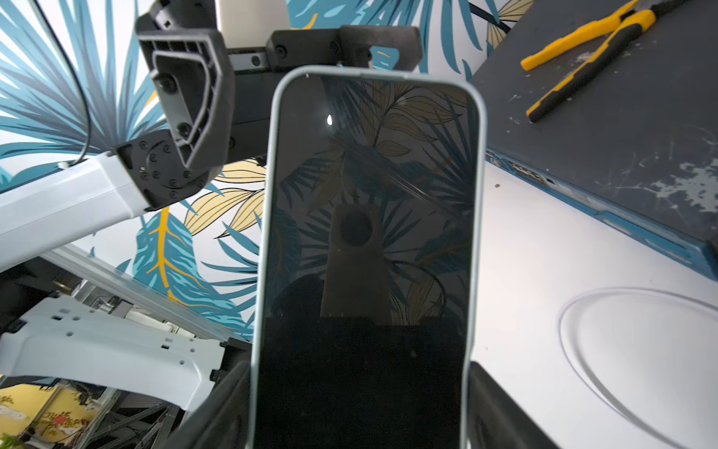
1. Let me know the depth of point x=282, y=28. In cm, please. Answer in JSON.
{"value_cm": 18.9}
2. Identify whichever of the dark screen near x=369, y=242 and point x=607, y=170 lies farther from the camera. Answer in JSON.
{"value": "point x=607, y=170"}
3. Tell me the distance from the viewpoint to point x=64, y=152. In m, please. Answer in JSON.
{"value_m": 0.493}
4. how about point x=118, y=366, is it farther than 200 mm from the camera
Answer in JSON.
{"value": true}
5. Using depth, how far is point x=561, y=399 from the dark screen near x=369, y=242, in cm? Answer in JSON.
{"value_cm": 21.9}
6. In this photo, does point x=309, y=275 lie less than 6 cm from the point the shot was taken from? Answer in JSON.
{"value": false}
